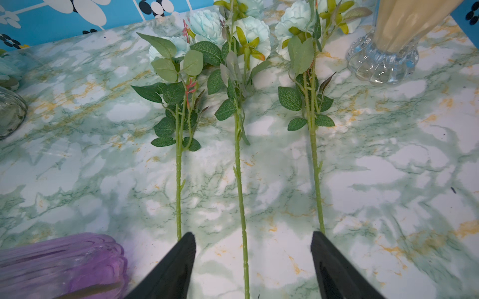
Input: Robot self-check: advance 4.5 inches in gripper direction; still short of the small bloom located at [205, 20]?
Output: Yes
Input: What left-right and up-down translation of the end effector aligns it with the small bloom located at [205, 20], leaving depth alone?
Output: Left by 2.7 inches / up by 5.3 inches
